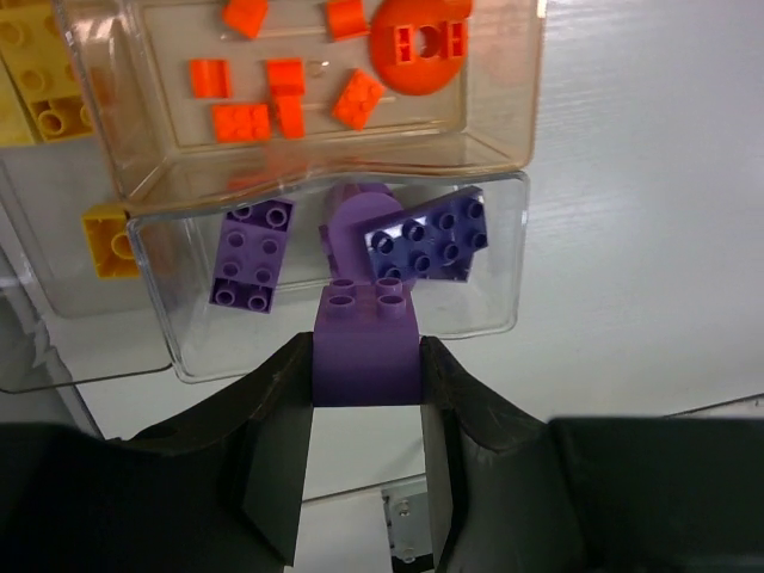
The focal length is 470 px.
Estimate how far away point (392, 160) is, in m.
0.23
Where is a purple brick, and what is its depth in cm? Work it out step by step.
Position in the image: (364, 331)
Edges: (313, 343), (418, 341)
Size in the image = √((418 − 313)² + (343 − 341)²) = 105 px
Physical size ≈ 3.0 cm
Depth = focal length × physical size ÷ size in the image = 470 × 3.0 ÷ 105 = 13.4 cm
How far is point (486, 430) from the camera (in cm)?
7.3
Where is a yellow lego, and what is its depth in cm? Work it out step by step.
Position in the image: (104, 221)
Edges: (101, 205), (117, 278)
Size in the image = √((117 − 101)² + (278 − 205)²) = 75 px
Physical size ≈ 3.5 cm
Depth = focal length × physical size ÷ size in the image = 470 × 3.5 ÷ 75 = 21.9 cm
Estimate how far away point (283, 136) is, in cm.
22.1
